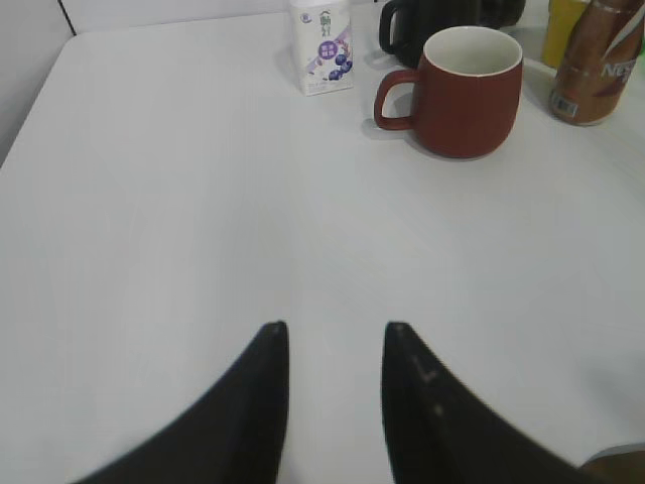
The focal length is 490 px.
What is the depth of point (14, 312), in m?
0.351
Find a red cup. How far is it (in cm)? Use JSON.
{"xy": [467, 80], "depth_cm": 38.0}
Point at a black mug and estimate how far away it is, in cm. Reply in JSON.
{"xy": [419, 19], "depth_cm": 49.9}
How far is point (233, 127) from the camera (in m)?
0.487
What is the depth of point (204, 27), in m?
0.634
